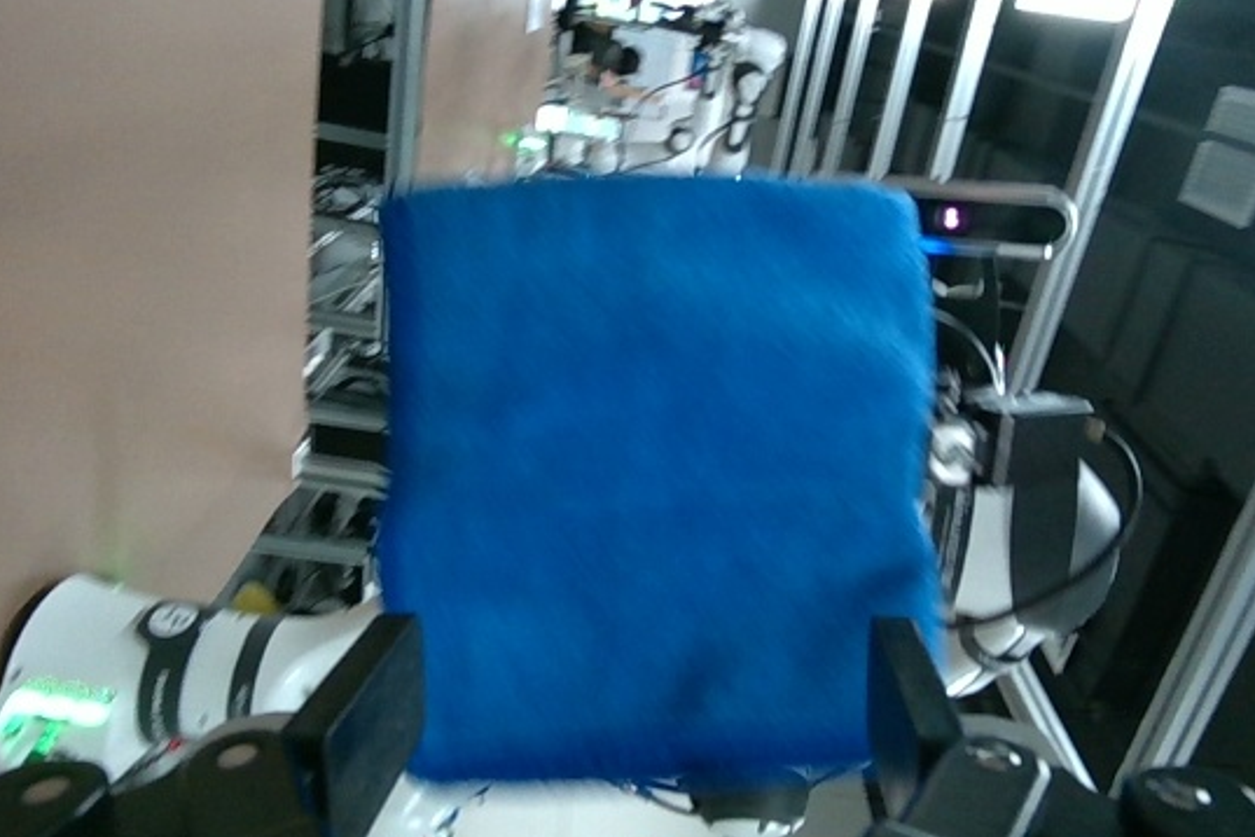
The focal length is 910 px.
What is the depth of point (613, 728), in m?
0.16
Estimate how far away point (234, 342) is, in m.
1.16
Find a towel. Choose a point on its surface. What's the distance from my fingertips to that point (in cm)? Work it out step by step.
Where the fingertips would meet: at (644, 682), depth ≈ 16.4 cm
Towel: at (648, 471), depth ≈ 16.9 cm
Forward = object depth - fingertip depth = 16.9 - 16.4 = 0.5 cm
Right of the fingertips ≈ 0.1 cm
Down from the fingertips ≈ -3.8 cm
Straight-line distance = √(forward² + right² + down²) = √(0.5² + 0.1² + (-3.8)²) = 3.8 cm
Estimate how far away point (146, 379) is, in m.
0.94
